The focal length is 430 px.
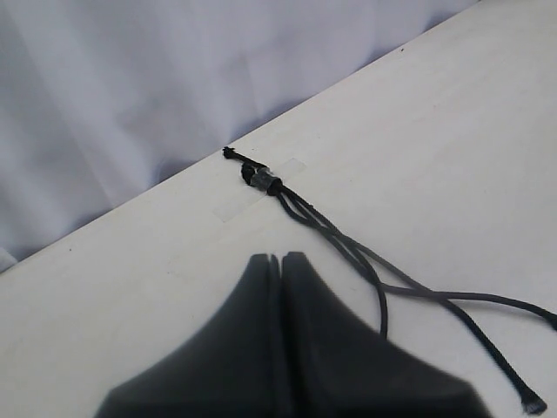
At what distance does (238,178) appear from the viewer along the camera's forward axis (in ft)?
1.974

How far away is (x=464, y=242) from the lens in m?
0.462

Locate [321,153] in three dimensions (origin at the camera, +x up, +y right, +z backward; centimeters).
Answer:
(5.1, 6.4, -61.2)

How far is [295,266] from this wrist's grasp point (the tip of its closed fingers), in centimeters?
1.9

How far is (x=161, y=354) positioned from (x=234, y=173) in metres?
0.268

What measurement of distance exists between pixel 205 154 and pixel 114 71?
19.0 cm

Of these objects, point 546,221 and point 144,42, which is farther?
point 144,42

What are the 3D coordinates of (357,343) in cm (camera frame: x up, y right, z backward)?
(-2.5, 1.3, -7.1)

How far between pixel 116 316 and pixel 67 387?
7.8 cm

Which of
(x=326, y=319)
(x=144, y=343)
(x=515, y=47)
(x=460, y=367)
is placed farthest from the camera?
(x=515, y=47)

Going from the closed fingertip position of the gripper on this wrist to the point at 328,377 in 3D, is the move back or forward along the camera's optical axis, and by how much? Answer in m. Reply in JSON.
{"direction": "back", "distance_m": 0.061}

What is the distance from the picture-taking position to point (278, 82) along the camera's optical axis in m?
0.676

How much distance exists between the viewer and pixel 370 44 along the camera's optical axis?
0.760m

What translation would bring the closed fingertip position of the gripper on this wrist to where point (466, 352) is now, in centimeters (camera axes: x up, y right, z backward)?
(-11.0, 16.4, -25.9)

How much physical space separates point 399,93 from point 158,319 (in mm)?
493

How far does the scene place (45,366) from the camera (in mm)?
435

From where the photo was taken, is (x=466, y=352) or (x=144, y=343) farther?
(x=144, y=343)

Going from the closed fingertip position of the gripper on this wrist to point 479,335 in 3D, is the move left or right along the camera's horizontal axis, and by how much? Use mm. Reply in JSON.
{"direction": "right", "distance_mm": 179}

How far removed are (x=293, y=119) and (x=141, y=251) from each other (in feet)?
1.022

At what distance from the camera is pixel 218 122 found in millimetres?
643

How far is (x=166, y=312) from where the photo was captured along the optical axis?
1.506 feet

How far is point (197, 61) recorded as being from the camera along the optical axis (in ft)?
1.865

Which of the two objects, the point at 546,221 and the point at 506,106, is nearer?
the point at 546,221

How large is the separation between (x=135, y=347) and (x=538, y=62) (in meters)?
0.714

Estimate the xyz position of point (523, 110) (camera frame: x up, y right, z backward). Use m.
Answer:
(0.112, 0.347, -0.609)

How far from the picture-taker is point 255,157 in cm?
63.0

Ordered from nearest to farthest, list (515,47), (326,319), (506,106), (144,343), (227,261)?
(326,319) → (144,343) → (227,261) → (506,106) → (515,47)
